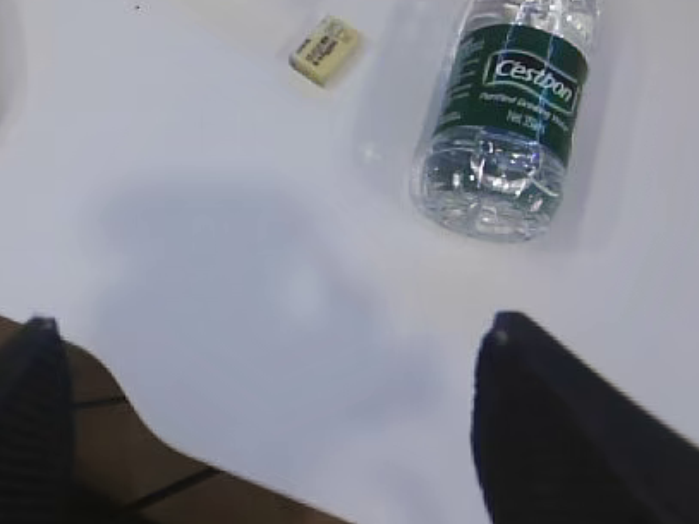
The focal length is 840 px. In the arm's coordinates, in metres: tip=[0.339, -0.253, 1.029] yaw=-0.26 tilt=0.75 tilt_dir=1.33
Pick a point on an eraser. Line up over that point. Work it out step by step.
Eraser: pixel (323, 50)
Spot straight below the gripper: (270, 411)
Gap right in the image: about 0.028 m
Gap up in the image: about 0.171 m
Image right, in the arm's axes = (cos(yaw), sin(yaw)) = (cos(-0.26), sin(-0.26)) = (0.966, -0.257)
Image up, in the arm's axes = (-sin(yaw), cos(yaw)) = (0.257, 0.966)
Move = gap right * image right + gap up * image up = 0.028 * (0.966, -0.257) + 0.171 * (0.257, 0.966) = (0.071, 0.158) m
Target = tip + move = (0.339, -0.253) + (0.071, 0.158) = (0.410, -0.095) m
Length of the move = sqrt(0.071^2 + 0.158^2) = 0.173 m
Lined up to begin with (within 0.02 m)? 0.173 >= 0.02, so no
